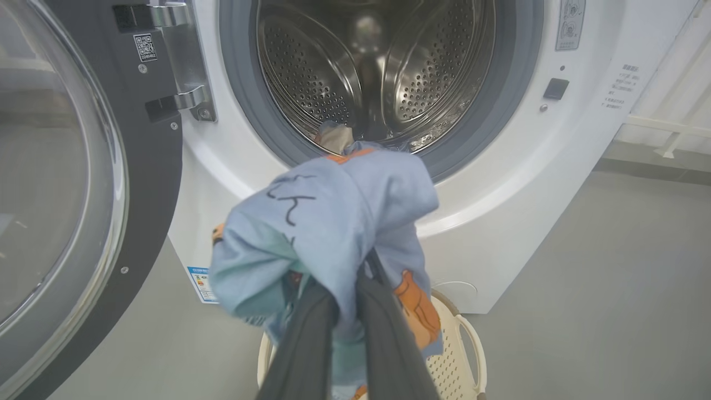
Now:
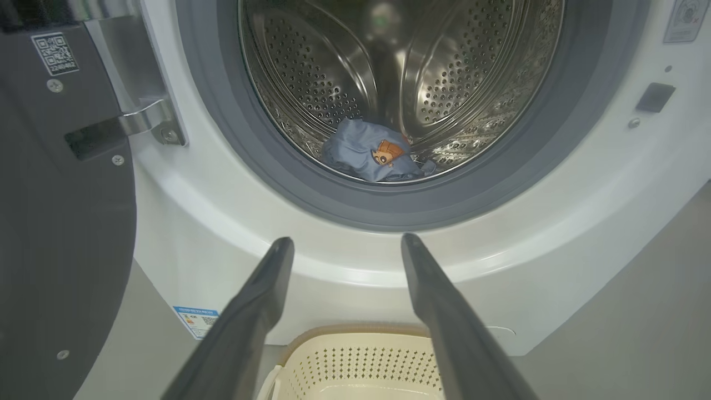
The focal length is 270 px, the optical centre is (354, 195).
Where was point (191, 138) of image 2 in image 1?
[220, 116]
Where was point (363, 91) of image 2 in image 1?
[349, 91]
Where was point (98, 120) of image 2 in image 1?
[164, 95]
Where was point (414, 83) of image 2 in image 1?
[392, 84]
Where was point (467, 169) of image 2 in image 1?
[430, 150]
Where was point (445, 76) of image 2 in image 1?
[419, 79]
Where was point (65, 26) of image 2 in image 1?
[151, 29]
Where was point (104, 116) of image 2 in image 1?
[167, 93]
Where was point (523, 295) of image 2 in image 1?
[478, 251]
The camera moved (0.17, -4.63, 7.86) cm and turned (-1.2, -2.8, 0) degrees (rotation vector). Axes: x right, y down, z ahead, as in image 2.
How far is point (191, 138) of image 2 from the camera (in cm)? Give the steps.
In image 1: (220, 116)
Lens distortion: small
Corrected for the turn = (220, 116) rotated by (1.2, 2.8, 0) degrees = (235, 112)
Shift in x = 235 - 191 = 44 px
Pixels from centre = 235 - 354 = -119 px
Depth = (focal length × move right - pixels from centre × move ahead) / shift = (270 × 0.17 - (-119) × 7.86) / 44 = (45.9 - (-935.34)) / 44 = 981.24 / 44 = 22.3 cm
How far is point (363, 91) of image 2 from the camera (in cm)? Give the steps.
In image 1: (349, 91)
Lens distortion: small
Corrected for the turn = (349, 91) rotated by (1.2, 2.8, 0) degrees = (362, 84)
Shift in y = 84 - 91 = -7 px, too small to triangulate
Depth by eye ≈ 51.6 cm
